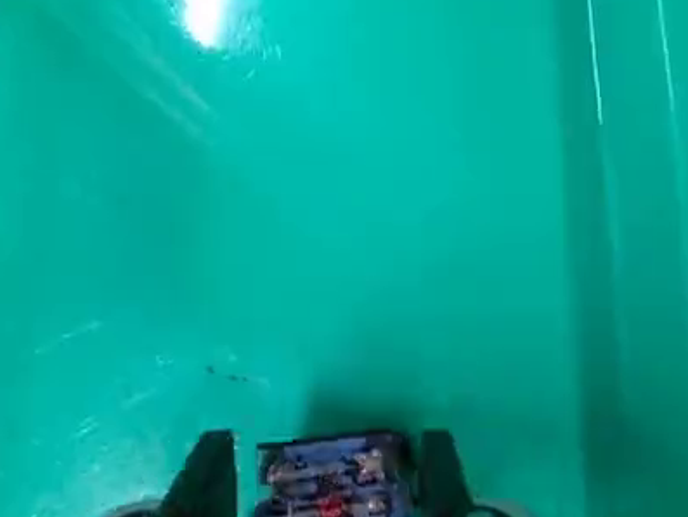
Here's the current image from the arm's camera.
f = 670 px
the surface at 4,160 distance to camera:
23 centimetres
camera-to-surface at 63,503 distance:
20 centimetres
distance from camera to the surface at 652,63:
16 centimetres
